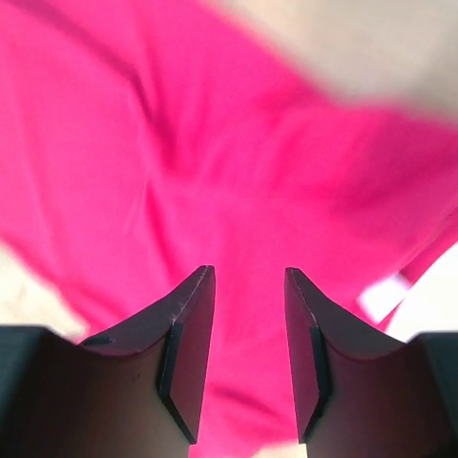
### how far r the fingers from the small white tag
0.129 m

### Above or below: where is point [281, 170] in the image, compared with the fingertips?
above

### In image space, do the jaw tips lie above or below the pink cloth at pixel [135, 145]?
below

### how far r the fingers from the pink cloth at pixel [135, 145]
0.197 m

